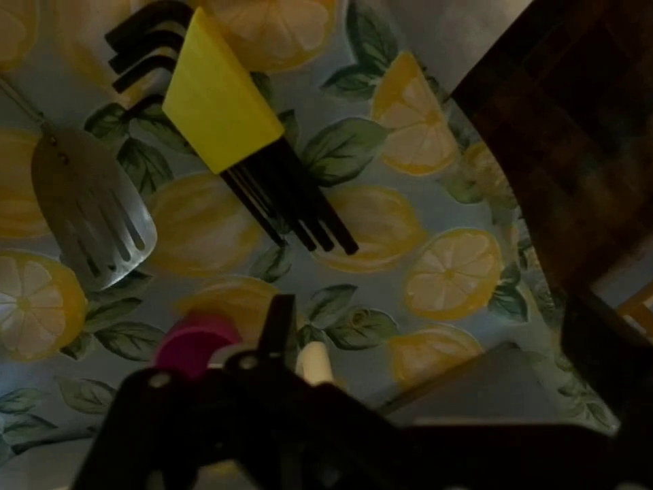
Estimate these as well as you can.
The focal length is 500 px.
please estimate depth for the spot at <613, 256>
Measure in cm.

73.3 cm.

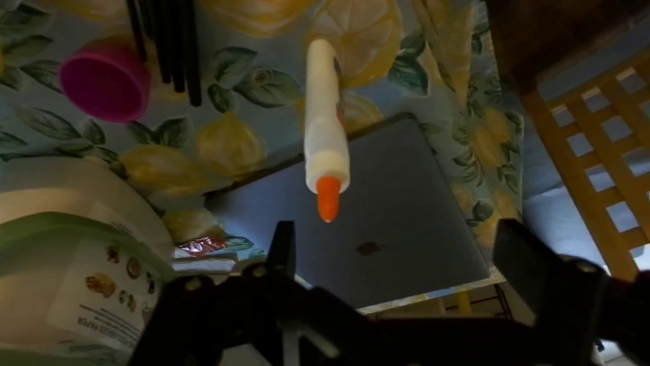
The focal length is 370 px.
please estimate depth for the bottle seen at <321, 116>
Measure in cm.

23.3 cm.

